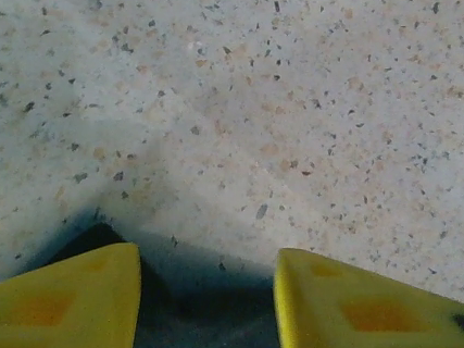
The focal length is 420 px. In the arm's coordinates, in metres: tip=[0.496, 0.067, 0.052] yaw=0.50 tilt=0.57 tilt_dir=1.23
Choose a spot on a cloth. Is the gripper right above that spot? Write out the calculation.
Cloth: at (98, 236)
Spot straight below the gripper: (152, 215)
Error right in the image ≈ -0.016 m
Error up in the image ≈ -0.005 m
Image right, in the arm's axes = (cos(yaw), sin(yaw)) = (cos(0.50), sin(0.50)) = (0.878, 0.479)
Image up, in the arm's axes = (-sin(yaw), cos(yaw)) = (-0.479, 0.878)
Move = error right × image right + error up × image up = -0.016 × (0.878, 0.479) + (-0.005) × (-0.479, 0.878) = (-0.012, -0.012) m
New position = tip + move = (0.496, 0.067) + (-0.012, -0.012) = (0.484, 0.055) m
Length of the move = √((-0.012)² + (-0.012)²) = 0.017 m
Lined up (within 0.02 m)? 0.017 < 0.02, so yes
